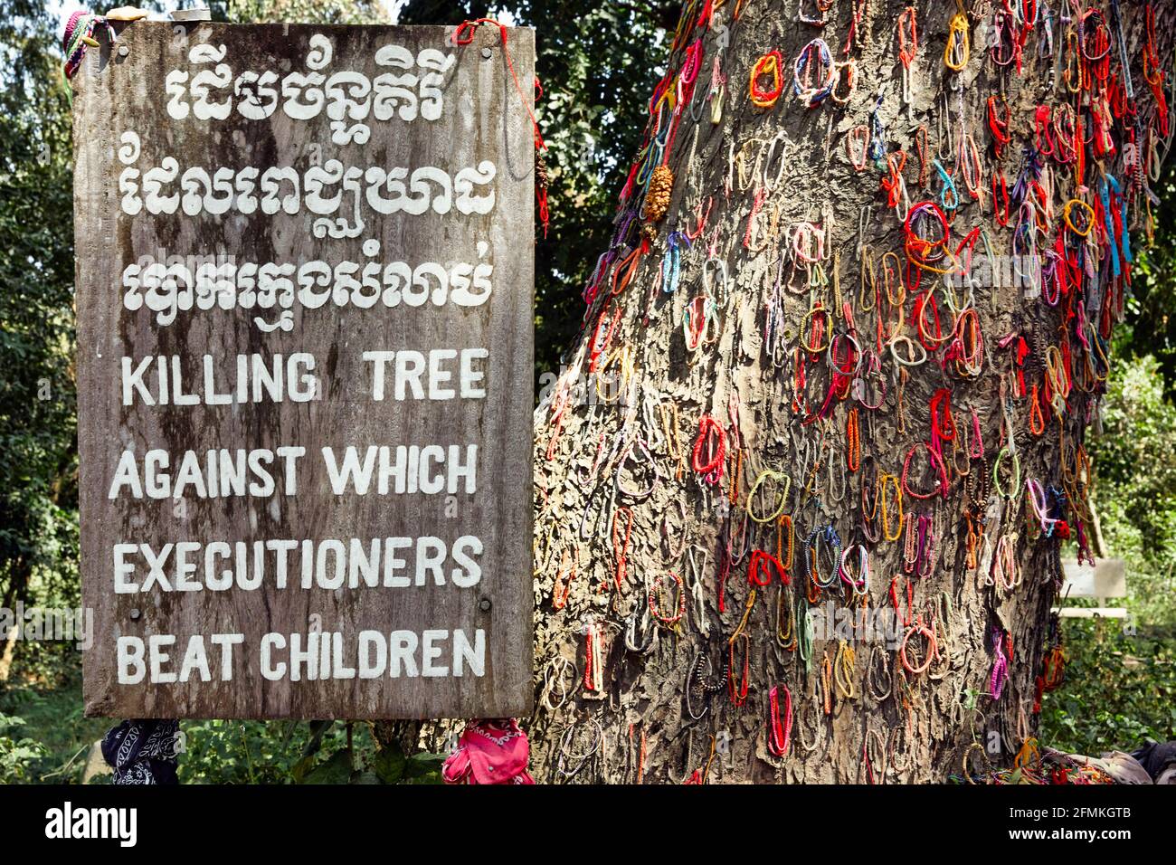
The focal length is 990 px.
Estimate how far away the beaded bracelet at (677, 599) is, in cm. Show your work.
Endpoints: (668, 570), (668, 626)
Actual size ≈ 13.0 cm
Size in pixels = 626 − 570 = 56 px
Depth = focal length × actual size ÷ size in pixels = 990 × 13.0 ÷ 56 = 229.8 cm
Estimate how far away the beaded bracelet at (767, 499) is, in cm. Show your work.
Endpoints: (767, 469), (767, 523)
Actual size ≈ 12.4 cm
Size in pixels = 523 − 469 = 54 px
Depth = focal length × actual size ÷ size in pixels = 990 × 12.4 ÷ 54 = 227.3 cm
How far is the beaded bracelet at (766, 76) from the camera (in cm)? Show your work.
Endpoints: (766, 53), (766, 109)
Actual size ≈ 13.6 cm
Size in pixels = 109 − 53 = 56 px
Depth = focal length × actual size ÷ size in pixels = 990 × 13.6 ÷ 56 = 240.4 cm
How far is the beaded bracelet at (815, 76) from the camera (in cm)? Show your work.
Endpoints: (818, 37), (813, 106)
Actual size ≈ 16.3 cm
Size in pixels = √((818 − 813)² + (106 − 37)²) = 69 px
Depth = focal length × actual size ÷ size in pixels = 990 × 16.3 ÷ 69 = 233.9 cm
